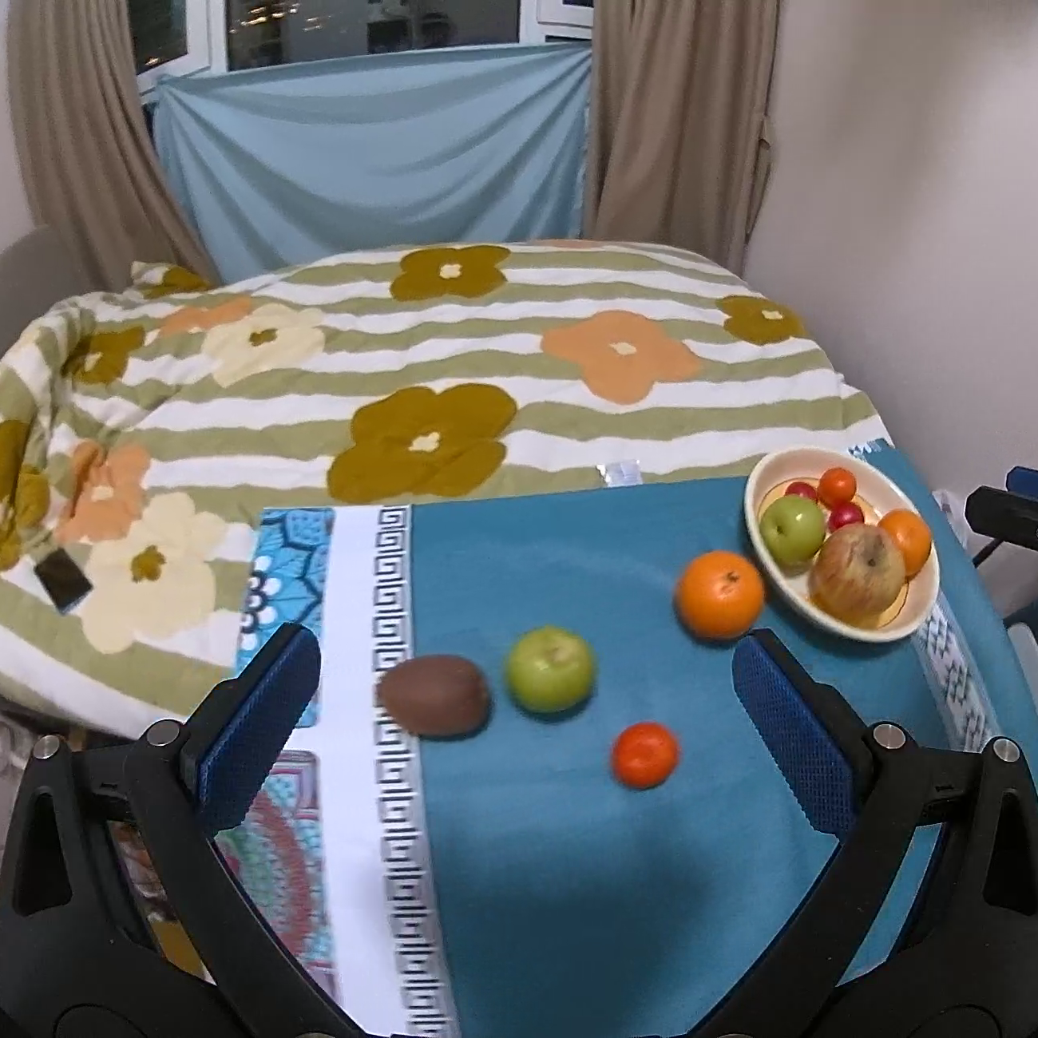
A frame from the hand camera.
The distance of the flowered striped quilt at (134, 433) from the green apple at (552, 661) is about 885 millimeters.
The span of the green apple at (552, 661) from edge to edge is 49 millimeters.
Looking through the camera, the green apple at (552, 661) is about 256 millimeters away.
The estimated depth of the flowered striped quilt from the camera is 693 millimeters.
